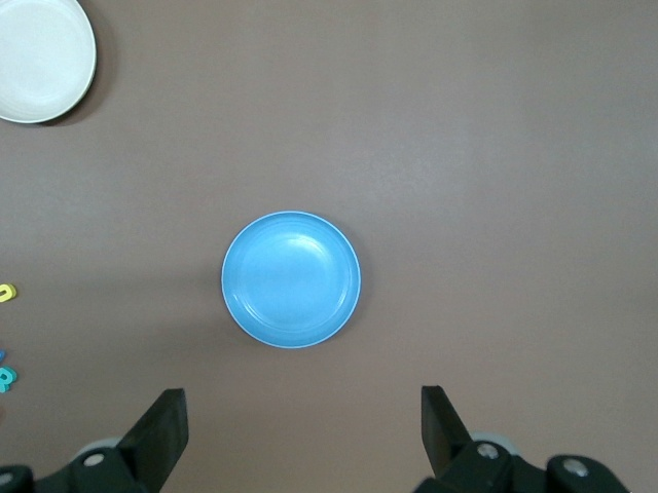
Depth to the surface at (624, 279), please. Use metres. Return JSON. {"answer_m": 0.585}
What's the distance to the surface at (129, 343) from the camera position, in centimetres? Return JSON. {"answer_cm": 59.6}
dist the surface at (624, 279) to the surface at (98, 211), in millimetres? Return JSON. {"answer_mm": 784}
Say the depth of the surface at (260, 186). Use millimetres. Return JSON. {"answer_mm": 577}
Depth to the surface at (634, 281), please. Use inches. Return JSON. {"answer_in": 23.1}
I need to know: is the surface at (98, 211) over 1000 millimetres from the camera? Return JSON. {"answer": false}
